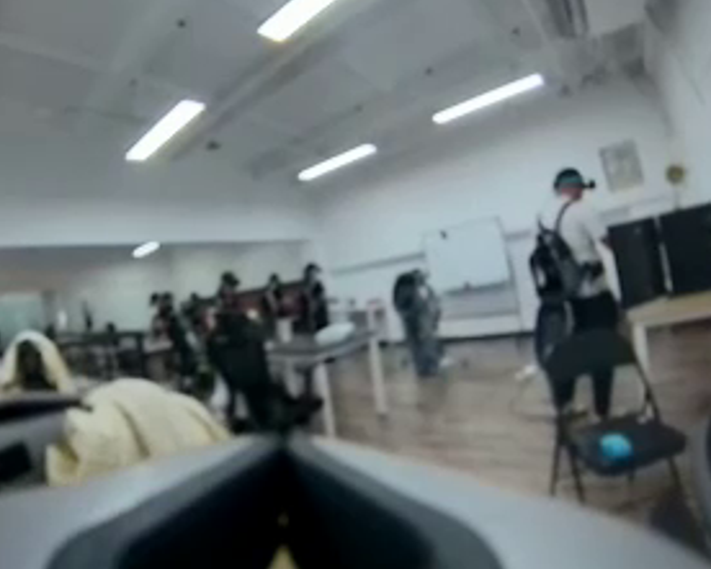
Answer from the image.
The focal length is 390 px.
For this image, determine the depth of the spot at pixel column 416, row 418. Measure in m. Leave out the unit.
3.203
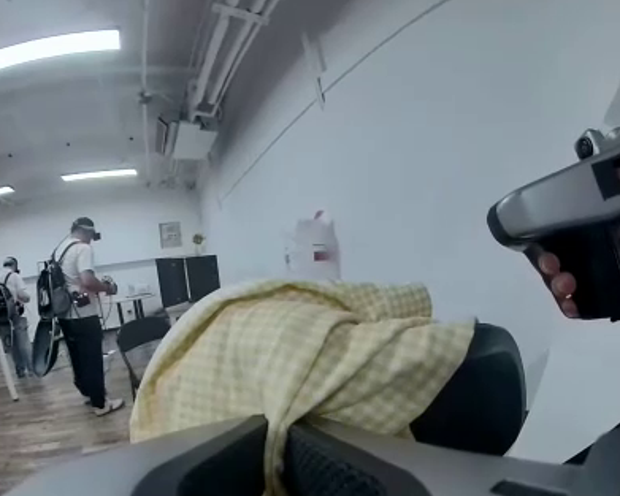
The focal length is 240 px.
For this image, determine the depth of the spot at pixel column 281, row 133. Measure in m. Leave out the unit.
1.973
